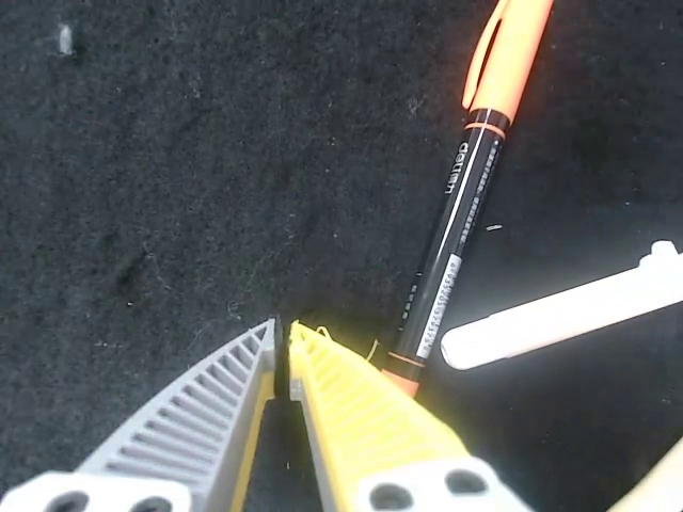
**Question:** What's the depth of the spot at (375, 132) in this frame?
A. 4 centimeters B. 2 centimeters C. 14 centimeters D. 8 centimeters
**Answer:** C. 14 centimeters

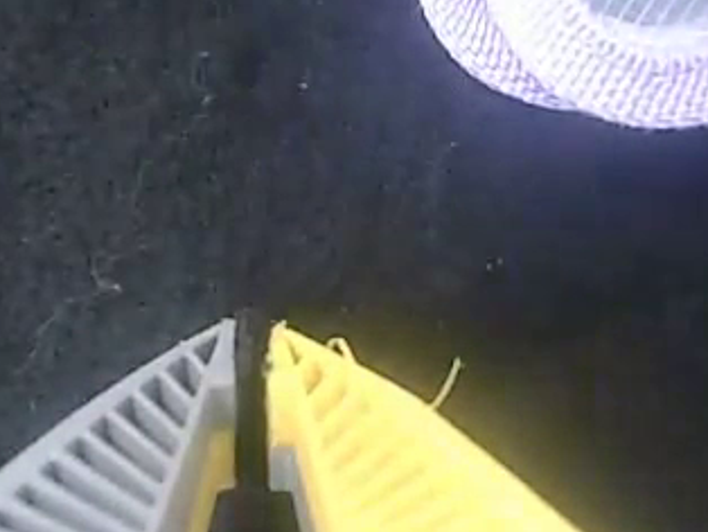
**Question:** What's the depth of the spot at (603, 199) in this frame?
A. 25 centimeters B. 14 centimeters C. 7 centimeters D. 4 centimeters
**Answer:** B. 14 centimeters

